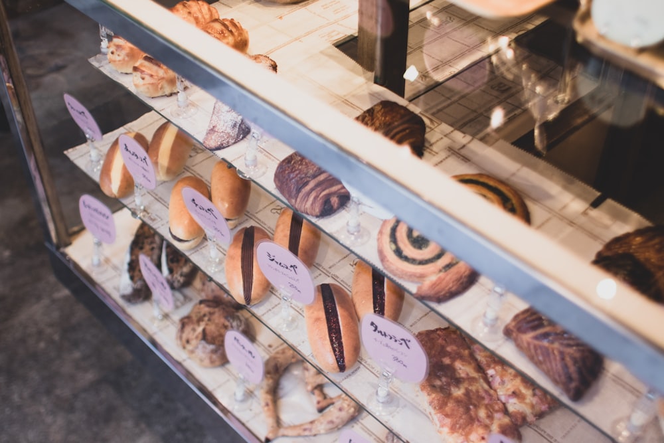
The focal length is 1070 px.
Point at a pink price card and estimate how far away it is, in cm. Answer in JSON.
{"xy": [394, 348], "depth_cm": 125.3}
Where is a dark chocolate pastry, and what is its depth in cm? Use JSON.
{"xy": [309, 186], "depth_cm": 128.7}
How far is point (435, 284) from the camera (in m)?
1.182
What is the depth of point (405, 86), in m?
1.379
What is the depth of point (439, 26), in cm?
139.3
